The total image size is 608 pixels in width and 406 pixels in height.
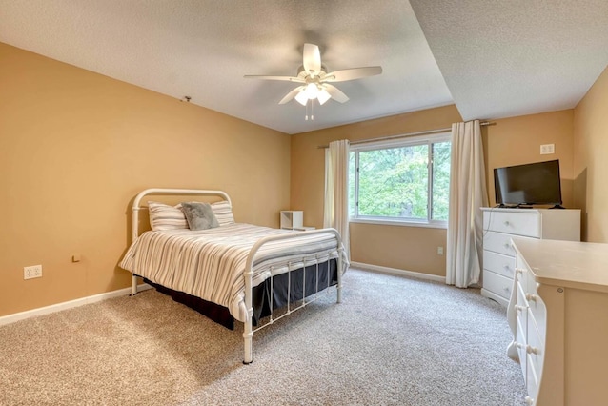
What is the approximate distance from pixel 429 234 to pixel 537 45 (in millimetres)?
2583

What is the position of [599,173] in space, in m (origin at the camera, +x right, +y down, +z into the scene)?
(2.52, -0.25, 2.19)

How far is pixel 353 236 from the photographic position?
14.7 feet

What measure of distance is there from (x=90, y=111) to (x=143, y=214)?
1.25 metres

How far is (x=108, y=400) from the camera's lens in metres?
1.45

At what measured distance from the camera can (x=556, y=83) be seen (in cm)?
229

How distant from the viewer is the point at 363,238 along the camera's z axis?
438cm

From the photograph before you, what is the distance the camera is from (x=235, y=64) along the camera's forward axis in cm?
253

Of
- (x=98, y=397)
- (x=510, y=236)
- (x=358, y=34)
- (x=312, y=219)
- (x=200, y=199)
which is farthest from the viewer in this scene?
(x=312, y=219)

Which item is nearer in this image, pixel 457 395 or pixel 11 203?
pixel 457 395

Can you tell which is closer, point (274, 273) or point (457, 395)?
point (457, 395)

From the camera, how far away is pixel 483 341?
2112mm

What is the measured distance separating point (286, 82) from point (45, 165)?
2.56 meters

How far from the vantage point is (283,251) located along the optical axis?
215 cm

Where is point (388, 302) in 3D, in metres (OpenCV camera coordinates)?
(0.95, 1.12, 2.88)

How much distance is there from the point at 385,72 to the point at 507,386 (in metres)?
2.73

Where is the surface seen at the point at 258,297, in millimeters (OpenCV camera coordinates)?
(-350, 731, 1980)

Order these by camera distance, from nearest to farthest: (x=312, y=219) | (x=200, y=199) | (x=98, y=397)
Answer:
(x=98, y=397) → (x=200, y=199) → (x=312, y=219)

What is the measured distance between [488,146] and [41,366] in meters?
4.85

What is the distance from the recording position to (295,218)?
16.1 feet

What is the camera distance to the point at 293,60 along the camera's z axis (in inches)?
95.6

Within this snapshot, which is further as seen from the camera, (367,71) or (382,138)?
(382,138)

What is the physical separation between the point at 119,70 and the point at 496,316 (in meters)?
4.63
